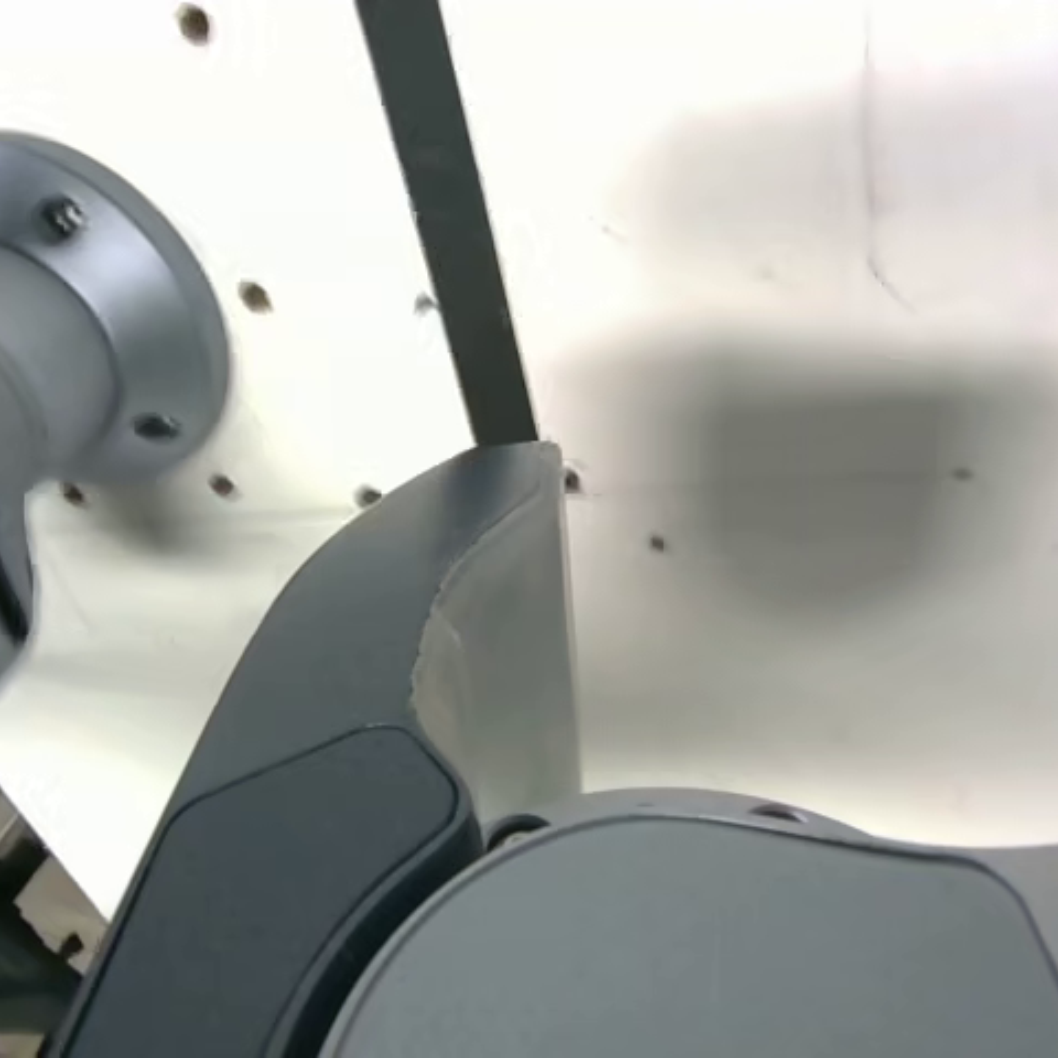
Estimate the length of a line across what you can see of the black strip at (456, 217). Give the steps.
True size ≈ 1.9 cm
Opposite edges: (418, 227), (486, 210)
Size in the image = sqrt((486 - 418)^2 + (227 - 210)^2) = 70 px
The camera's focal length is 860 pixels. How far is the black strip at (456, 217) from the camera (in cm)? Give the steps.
Distance from the camera = focal length * true size / size in the image = 860 * 1.9 / 70 = 23.3 cm
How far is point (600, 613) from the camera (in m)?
0.288
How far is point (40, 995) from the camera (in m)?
1.297
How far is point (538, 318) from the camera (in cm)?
23.2
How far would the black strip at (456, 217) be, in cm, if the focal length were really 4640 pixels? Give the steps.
Distance from the camera = focal length * true size / size in the image = 4640 * 1.9 / 70 = 125.9 cm
